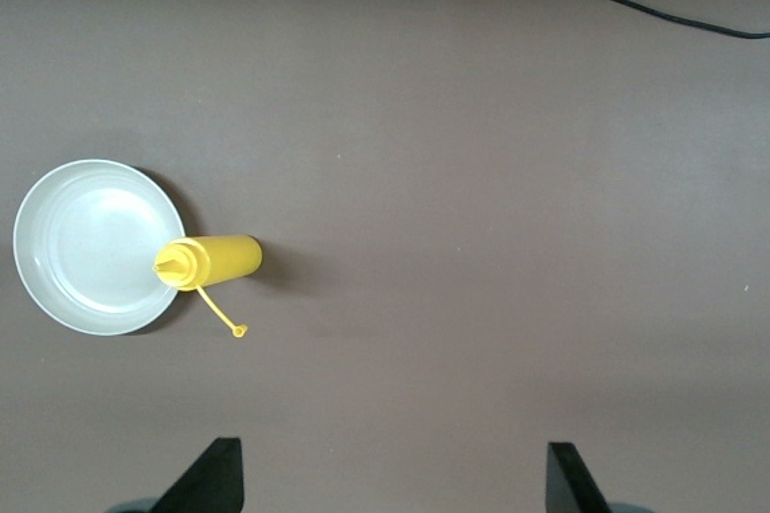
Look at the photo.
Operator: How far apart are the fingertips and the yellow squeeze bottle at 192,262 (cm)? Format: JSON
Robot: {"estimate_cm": 35.2}
